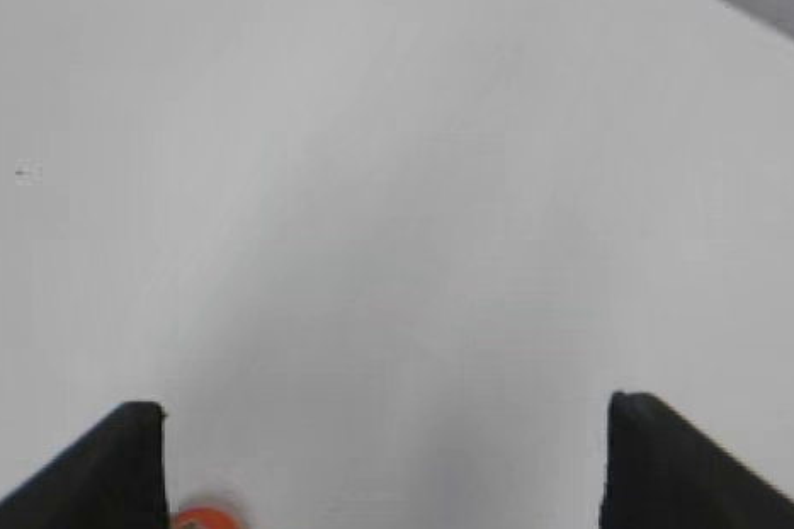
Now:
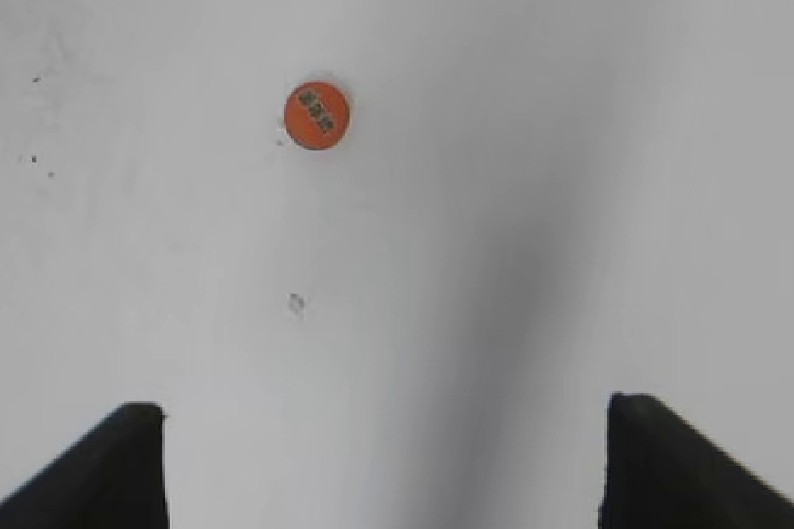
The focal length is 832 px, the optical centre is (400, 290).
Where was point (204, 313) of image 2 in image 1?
out of view
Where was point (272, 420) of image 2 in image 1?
out of view
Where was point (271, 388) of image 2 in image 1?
out of view
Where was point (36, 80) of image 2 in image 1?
out of view
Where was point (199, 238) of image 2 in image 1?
out of view
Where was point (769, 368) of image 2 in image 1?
out of view
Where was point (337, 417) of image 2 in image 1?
out of view
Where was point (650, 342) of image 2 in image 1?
out of view
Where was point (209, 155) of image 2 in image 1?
out of view
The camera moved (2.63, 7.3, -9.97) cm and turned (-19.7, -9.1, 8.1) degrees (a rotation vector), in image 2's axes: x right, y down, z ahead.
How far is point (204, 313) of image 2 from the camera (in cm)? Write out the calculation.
Same point in image 1: out of view, so can't triangulate
Depth by eye ≈ 37.3 cm
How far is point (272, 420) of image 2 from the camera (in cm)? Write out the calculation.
Same point in image 1: out of view, so can't triangulate
Depth by eye ≈ 37.6 cm
